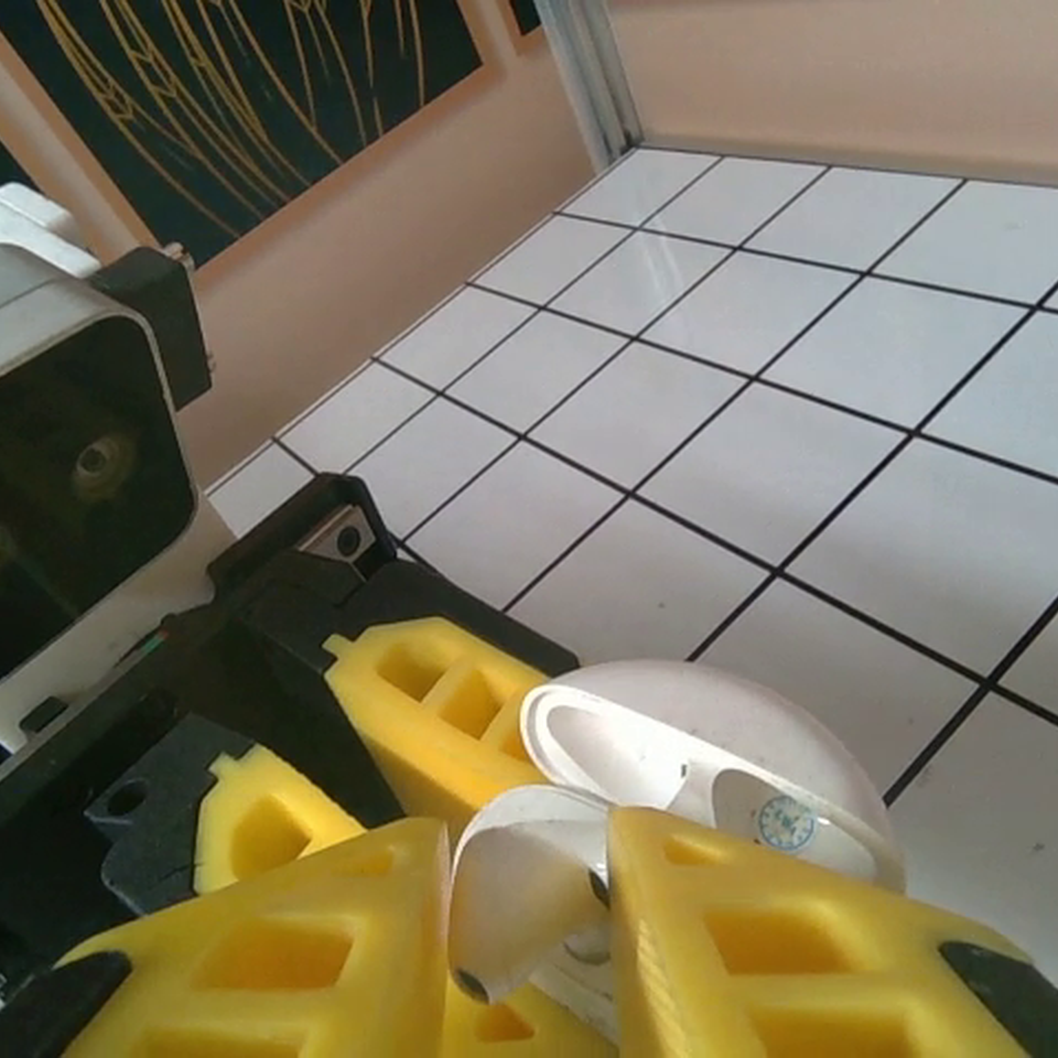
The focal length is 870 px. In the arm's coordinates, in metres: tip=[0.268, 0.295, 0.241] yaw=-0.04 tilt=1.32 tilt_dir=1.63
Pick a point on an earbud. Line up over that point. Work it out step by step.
Earbud: at (525, 871)
Going straight down, the gripper lands at: (525, 859)
Gap right in the picture ≈ 0.001 m
Gap up in the picture ≈ -0.003 m
Picture right, in the arm's axes = (cos(yaw), sin(yaw)) = (cos(-0.04), sin(-0.04)) = (0.999, -0.040)
Picture up, in the arm's axes = (-sin(yaw), cos(yaw)) = (0.040, 0.999)
Move = gap right × picture right + gap up × picture up = 0.001 × (0.999, -0.040) + (-0.003) × (0.040, 0.999) = (0.001, -0.003) m
New position = tip + move = (0.268, 0.295) + (0.001, -0.003) = (0.269, 0.292) m
Length of the move = √(0.001² + (-0.003)²) = 0.003 m
Already lined up (within 0.02 m)? 0.003 < 0.02, so yes
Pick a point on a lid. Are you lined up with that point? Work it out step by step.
Lid: at (750, 739)
Going straight down, the gripper lands at: (525, 859)
Gap right in the picture ≈ 0.027 m
Gap up in the picture ≈ 0.010 m
Picture right, in the arm's axes = (cos(yaw), sin(yaw)) = (cos(-0.04), sin(-0.04)) = (0.999, -0.040)
Picture up, in the arm's axes = (-sin(yaw), cos(yaw)) = (0.040, 0.999)
Move = gap right × picture right + gap up × picture up = 0.027 × (0.999, -0.040) + 0.010 × (0.040, 0.999) = (0.027, 0.009) m
New position = tip + move = (0.268, 0.295) + (0.027, 0.009) = (0.295, 0.304) m
Length of the move = √(0.027² + 0.009²) = 0.028 m
Lined up (within 0.02 m)? 0.028 ≥ 0.02, so no
